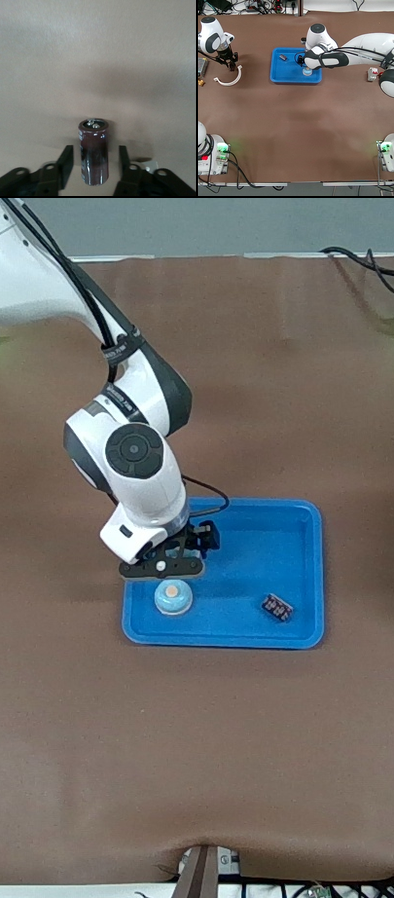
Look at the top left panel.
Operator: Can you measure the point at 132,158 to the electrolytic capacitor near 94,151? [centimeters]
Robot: 5.5
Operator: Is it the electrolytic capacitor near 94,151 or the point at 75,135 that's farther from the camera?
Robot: point at 75,135
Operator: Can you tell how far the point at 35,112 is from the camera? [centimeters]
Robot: 17.4
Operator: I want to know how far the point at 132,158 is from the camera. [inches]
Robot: 6.9
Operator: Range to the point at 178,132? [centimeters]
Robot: 16.2
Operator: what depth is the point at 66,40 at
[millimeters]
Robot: 151
